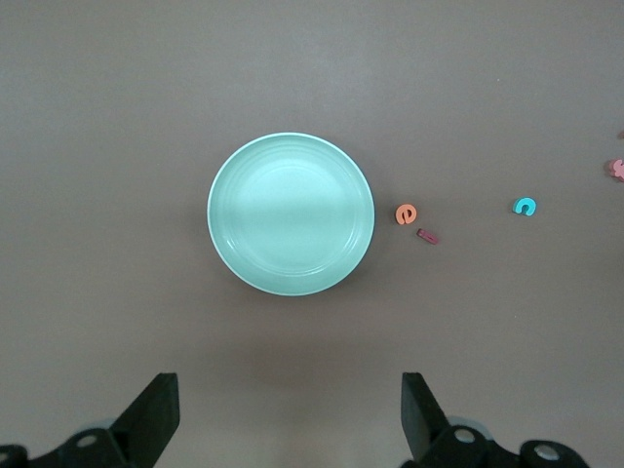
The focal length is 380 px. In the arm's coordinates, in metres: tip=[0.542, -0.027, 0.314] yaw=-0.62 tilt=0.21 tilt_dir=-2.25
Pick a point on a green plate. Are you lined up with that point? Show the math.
Green plate: pixel (291, 210)
Where the gripper would land: (309, 214)
Offset right in the picture ≈ -0.023 m
Offset up in the picture ≈ 0.005 m
Picture right, in the arm's axes = (cos(yaw), sin(yaw)) = (cos(-0.62), sin(-0.62)) = (0.814, -0.581)
Picture up, in the arm's axes = (-sin(yaw), cos(yaw)) = (0.581, 0.814)
Move = offset right × picture right + offset up × picture up = -0.023 × (0.814, -0.581) + 0.005 × (0.581, 0.814) = (-0.016, 0.017) m
Goal = tip + move = (0.542, -0.027) + (-0.016, 0.017) = (0.526, -0.010) m
Length of the move = √((-0.016)² + 0.017²) = 0.023 m
Lined up (within 0.02 m)? 0.023 ≥ 0.02, so no
